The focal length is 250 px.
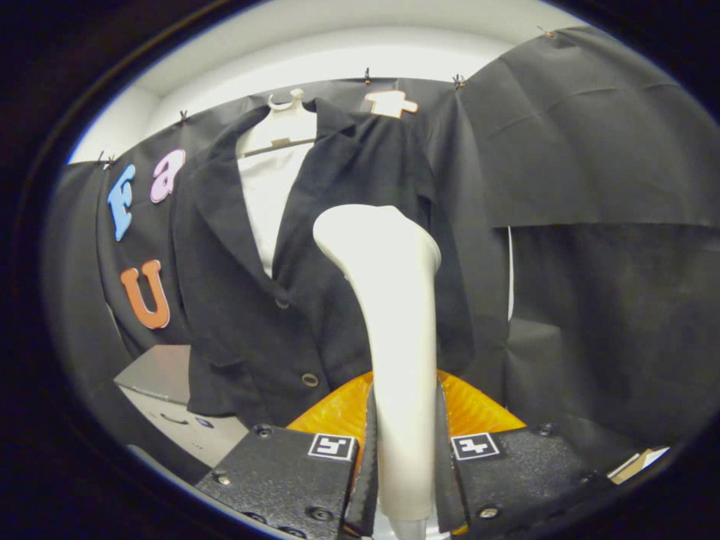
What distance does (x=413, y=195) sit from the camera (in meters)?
0.313

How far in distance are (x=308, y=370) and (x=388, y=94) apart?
107.3cm

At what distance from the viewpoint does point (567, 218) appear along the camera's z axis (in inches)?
17.00

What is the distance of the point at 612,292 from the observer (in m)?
0.360

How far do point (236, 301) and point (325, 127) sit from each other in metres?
0.301

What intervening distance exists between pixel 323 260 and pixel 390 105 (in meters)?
0.854

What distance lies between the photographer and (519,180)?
580 mm

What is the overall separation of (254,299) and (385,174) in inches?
10.12

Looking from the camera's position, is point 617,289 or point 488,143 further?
point 488,143

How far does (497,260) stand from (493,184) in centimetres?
33.1

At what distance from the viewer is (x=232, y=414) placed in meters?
0.306

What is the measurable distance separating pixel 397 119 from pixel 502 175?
1.728ft

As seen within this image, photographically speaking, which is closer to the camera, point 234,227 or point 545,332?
point 234,227

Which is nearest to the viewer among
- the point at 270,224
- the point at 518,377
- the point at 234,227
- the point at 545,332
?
the point at 234,227

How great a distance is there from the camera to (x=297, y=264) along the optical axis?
308 millimetres

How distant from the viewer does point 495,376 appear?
0.831 meters

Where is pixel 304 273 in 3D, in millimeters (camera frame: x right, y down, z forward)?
(-71, 4, 309)

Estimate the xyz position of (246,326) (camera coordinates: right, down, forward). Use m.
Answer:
(-0.158, 0.084, 0.298)

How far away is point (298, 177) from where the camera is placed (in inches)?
11.71

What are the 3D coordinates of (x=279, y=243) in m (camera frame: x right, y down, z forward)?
(-0.104, -0.038, 0.300)

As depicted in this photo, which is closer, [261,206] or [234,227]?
[234,227]

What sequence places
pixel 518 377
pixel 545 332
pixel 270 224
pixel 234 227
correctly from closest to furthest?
pixel 234 227
pixel 270 224
pixel 545 332
pixel 518 377

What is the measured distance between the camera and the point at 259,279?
27.4cm
